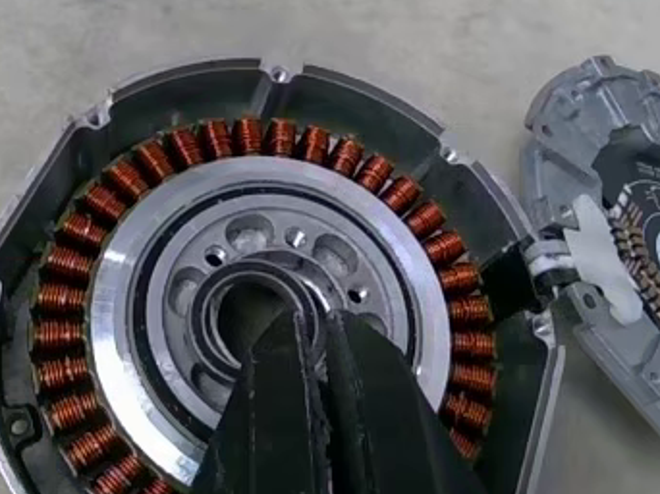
### Report the point-to-point distance between the point at <454, 118> and the motor housing @ <205, 247>.
Options: 8.9 centimetres | 5.2 centimetres
8.9 centimetres

### what depth is the point at <74, 220> at
Options: 7.5 centimetres | 11.1 centimetres
11.1 centimetres

### Based on this photo, what's the distance between the point at <203, 282> and the point at <630, 161>?
Options: 21.5 centimetres | 10.7 centimetres
10.7 centimetres

